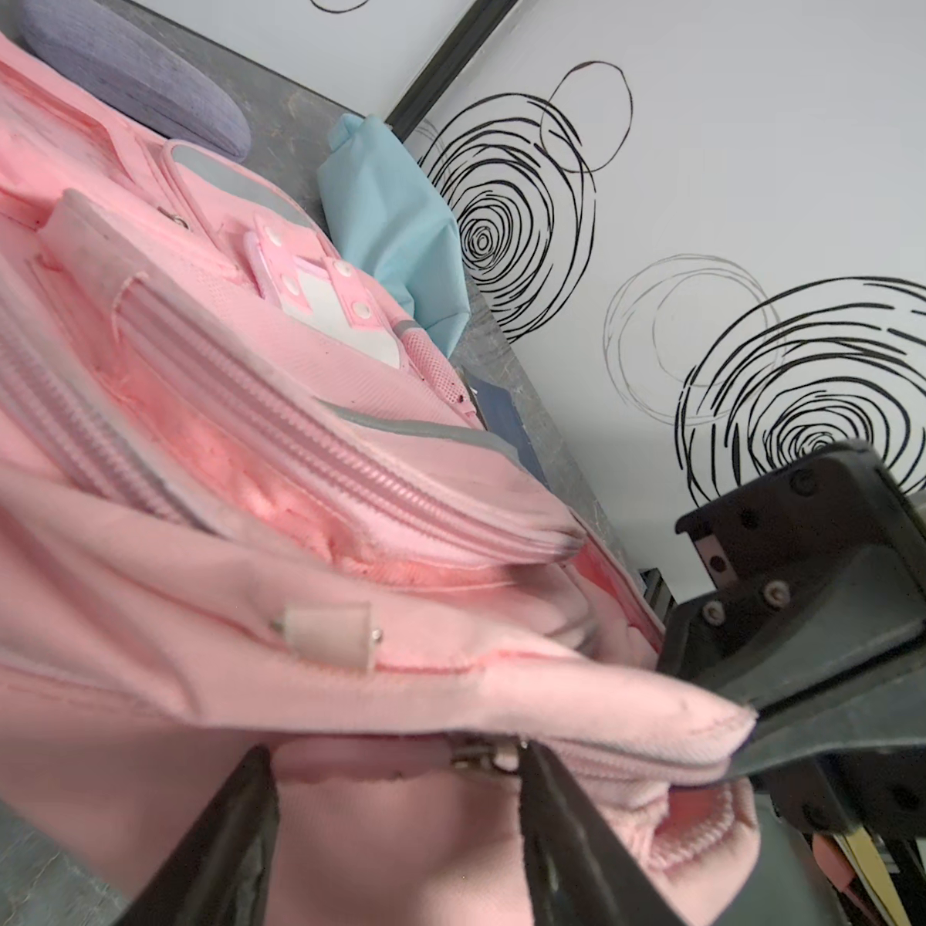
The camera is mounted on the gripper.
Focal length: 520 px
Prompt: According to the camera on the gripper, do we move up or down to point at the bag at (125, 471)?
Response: Up.

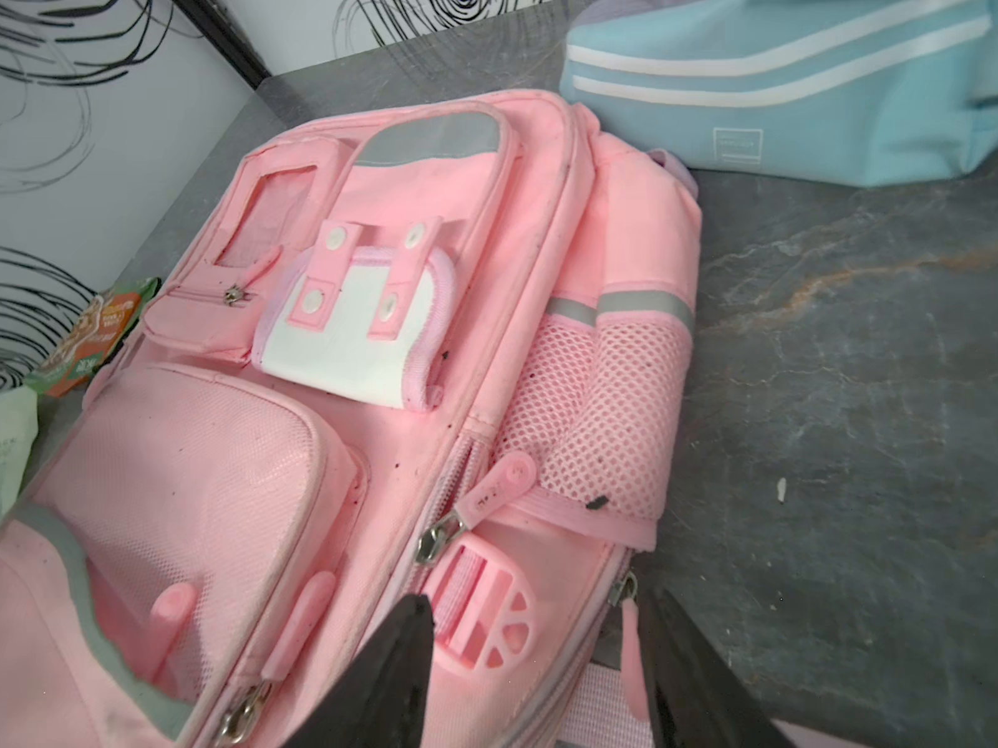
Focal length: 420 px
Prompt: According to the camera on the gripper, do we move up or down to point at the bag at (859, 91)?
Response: Up.

